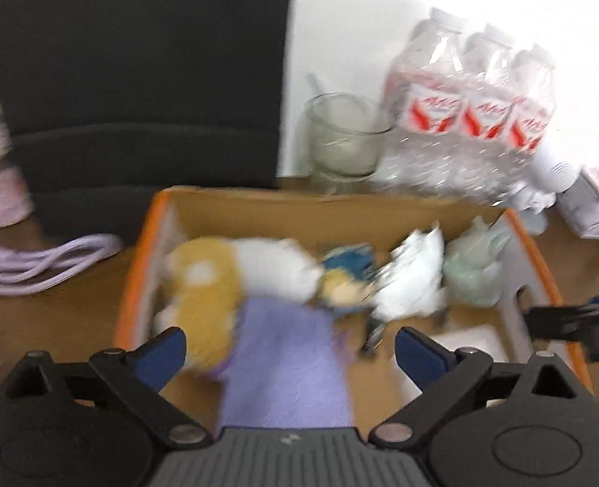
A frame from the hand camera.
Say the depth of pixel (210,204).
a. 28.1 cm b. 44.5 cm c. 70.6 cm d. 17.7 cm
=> a
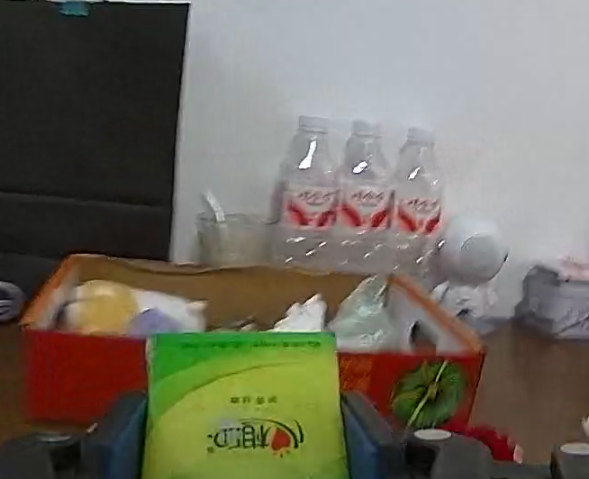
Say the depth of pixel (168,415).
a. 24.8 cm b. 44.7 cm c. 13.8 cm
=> c
